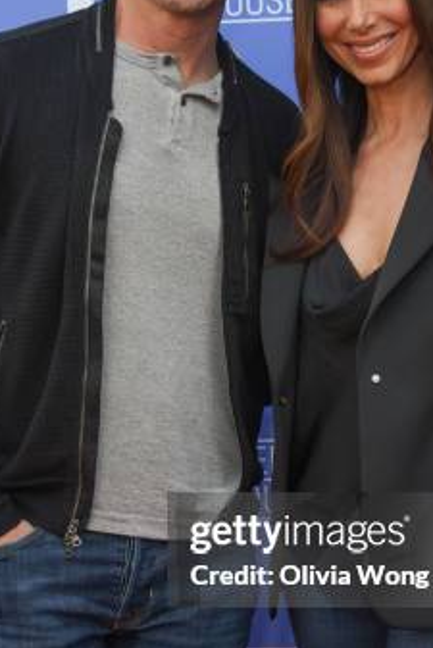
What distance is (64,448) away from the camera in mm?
1813

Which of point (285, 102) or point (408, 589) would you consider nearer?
point (408, 589)

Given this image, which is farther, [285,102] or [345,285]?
[285,102]

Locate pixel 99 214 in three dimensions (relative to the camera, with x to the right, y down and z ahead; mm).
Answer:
(-160, -149, 1813)

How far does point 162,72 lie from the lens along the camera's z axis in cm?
190

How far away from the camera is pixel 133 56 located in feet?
6.23

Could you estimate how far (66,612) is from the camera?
1.82 m

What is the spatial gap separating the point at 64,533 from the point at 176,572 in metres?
0.17

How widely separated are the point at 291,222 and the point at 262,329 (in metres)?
0.16

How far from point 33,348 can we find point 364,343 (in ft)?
1.49

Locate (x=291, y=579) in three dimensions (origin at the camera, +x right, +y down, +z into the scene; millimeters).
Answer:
(105, 360, 1854)

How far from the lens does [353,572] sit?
5.85 ft

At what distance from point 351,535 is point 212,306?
1.23 feet

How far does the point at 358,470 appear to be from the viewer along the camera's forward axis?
1757mm

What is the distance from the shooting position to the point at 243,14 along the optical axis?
2.47 m

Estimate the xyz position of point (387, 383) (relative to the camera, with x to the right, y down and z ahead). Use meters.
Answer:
(0.22, 0.08, 1.69)

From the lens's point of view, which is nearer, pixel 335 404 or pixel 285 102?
pixel 335 404

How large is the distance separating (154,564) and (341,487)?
0.94 feet

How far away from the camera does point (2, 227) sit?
1.84 meters

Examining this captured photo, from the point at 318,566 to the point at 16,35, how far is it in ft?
2.82

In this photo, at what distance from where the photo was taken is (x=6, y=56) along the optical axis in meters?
1.86
